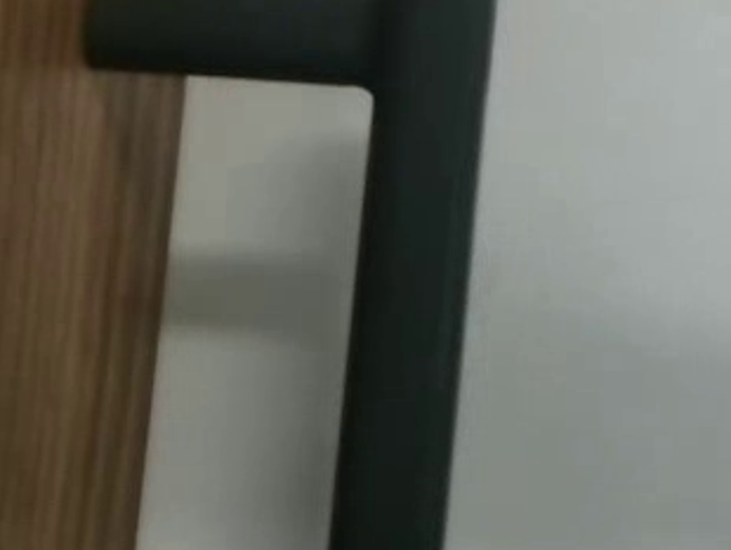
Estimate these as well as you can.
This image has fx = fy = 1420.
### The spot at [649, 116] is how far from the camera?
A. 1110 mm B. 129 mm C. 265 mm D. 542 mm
C

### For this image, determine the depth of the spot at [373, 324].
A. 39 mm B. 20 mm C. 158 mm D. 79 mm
C

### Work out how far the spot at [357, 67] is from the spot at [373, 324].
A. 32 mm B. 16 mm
A

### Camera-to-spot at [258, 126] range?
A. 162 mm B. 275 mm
B

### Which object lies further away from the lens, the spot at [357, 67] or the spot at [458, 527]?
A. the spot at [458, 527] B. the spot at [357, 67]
A

